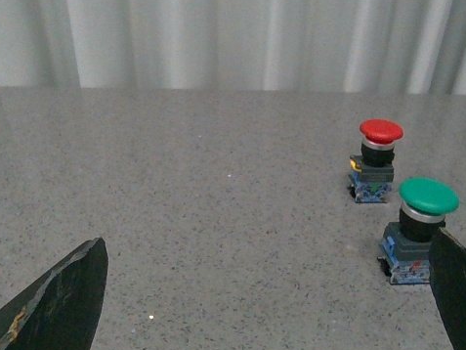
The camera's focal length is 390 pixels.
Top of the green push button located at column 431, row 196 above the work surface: 8 cm
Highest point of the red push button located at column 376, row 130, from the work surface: 8 cm
